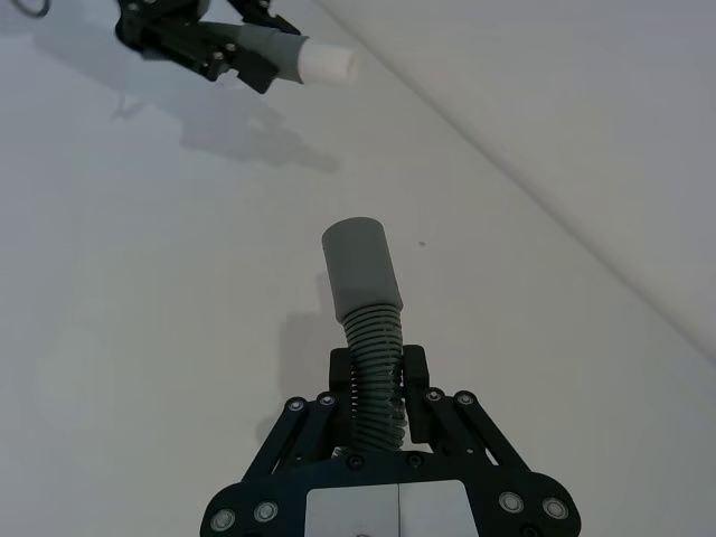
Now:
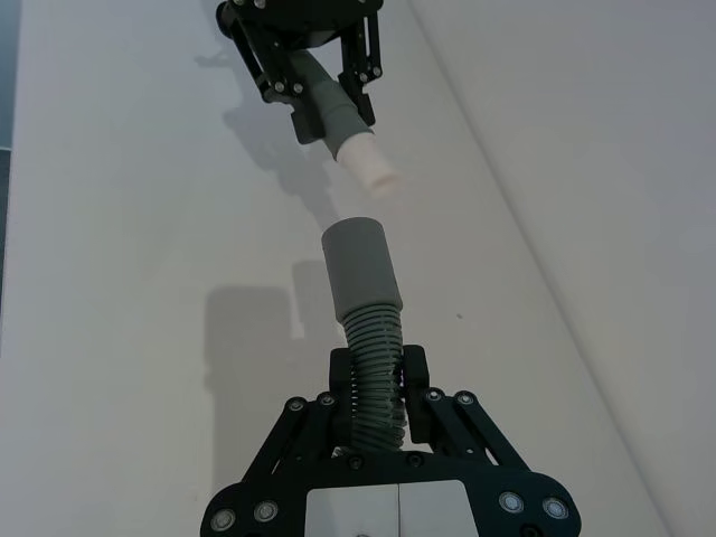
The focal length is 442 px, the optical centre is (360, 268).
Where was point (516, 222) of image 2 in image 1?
[457, 131]
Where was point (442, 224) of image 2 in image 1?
[374, 162]
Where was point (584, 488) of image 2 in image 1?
[618, 363]
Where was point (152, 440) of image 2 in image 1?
[112, 484]
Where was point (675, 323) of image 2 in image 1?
[652, 159]
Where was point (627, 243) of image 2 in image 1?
[571, 100]
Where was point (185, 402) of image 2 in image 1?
[138, 434]
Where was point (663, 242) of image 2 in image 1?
[605, 81]
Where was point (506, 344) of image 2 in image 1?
[483, 252]
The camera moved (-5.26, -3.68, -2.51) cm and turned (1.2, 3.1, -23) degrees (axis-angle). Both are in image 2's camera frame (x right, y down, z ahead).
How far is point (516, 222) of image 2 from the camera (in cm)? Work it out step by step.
In image 1: (457, 131)
Lens distortion: small
With the camera's turn undone = (457, 131) rotated by (-1.2, -3.1, 23) degrees = (475, 186)
Shift in x = 475 - 516 = -41 px
Pixels from centre = 475 - 360 = 115 px
Depth = (focal length × move right - pixels from centre × move ahead) / shift = (442 × (-5.26) - 115 × (-2.51)) / (-41) = (-2324.92 - (-288.65)) / (-41) = -2036.27 / (-41) = 49.7 cm
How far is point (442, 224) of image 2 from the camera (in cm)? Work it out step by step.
In image 1: (374, 162)
Lens distortion: small
With the camera's turn undone = (374, 162) rotated by (-1.2, -3.1, 23) degrees = (389, 181)
Shift in x = 389 - 442 = -53 px
Pixels from centre = 389 - 360 = 29 px
Depth = (focal length × move right - pixels from centre × move ahead) / shift = (442 × (-5.26) - 29 × (-2.51)) / (-53) = (-2324.92 - (-72.79)) / (-53) = -2252.13 / (-53) = 42.5 cm
